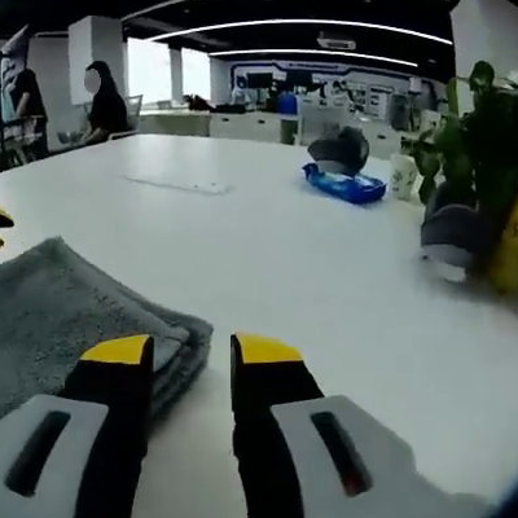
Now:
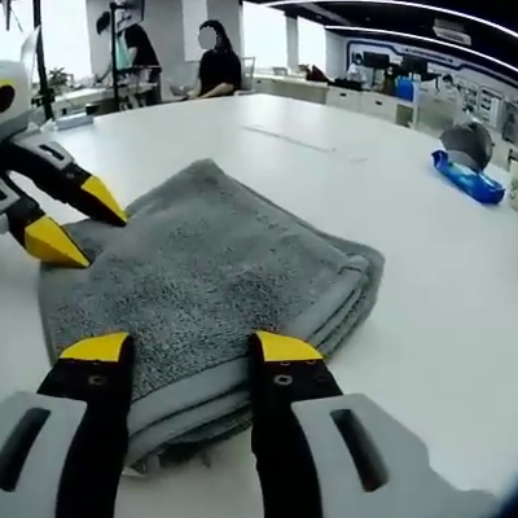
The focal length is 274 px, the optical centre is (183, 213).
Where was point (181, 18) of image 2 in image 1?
[68, 61]
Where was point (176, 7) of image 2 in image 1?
[63, 49]
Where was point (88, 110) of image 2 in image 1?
out of view
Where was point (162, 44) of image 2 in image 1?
[49, 90]
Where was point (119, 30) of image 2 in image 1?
[5, 80]
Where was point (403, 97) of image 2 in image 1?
[286, 112]
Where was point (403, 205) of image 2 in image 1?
[267, 230]
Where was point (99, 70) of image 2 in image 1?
out of view
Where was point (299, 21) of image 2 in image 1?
[183, 52]
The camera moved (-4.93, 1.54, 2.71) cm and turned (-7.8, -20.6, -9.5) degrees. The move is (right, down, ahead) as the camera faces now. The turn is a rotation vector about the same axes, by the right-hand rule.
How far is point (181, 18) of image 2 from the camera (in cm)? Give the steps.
In image 1: (68, 61)
Lens distortion: too large to triangulate
Depth by eye ≈ 402.6 cm
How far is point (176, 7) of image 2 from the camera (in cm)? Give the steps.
In image 1: (63, 49)
Lens distortion: too large to triangulate
Depth by eye ≈ 389.7 cm
